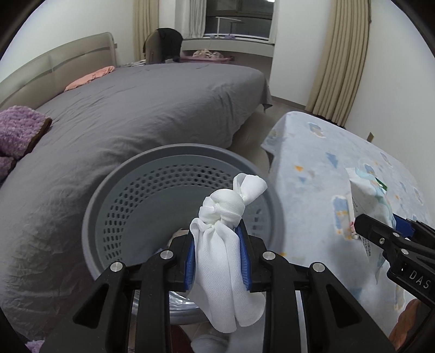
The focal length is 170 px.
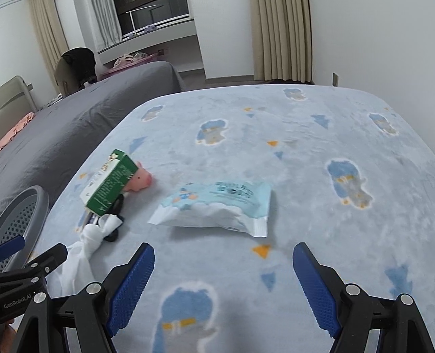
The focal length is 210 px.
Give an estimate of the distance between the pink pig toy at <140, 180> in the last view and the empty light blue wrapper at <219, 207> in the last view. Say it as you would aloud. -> One hundred thirty-five millimetres
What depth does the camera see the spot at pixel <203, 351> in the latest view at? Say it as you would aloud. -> One hundred seventeen millimetres
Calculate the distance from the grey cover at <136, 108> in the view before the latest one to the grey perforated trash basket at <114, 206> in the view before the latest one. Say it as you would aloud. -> Two hundred eighty-five millimetres
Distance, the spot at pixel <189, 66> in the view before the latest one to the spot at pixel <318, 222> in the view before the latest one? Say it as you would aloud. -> One thousand two hundred twenty-seven millimetres
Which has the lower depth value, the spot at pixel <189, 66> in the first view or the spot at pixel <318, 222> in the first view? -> The spot at pixel <318, 222> in the first view
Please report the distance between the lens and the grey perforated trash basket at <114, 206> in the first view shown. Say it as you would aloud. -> Two hundred thirty-three millimetres
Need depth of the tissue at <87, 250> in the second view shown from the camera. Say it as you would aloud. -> One hundred eighty-five millimetres
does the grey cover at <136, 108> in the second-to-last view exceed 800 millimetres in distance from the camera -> No
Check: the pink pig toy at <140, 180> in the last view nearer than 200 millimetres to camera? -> No
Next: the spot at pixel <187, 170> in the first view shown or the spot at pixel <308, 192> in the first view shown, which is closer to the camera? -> The spot at pixel <308, 192> in the first view shown
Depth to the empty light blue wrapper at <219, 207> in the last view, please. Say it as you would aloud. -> One hundred seventy-eight millimetres
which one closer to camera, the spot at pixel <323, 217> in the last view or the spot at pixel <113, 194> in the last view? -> The spot at pixel <323, 217> in the last view
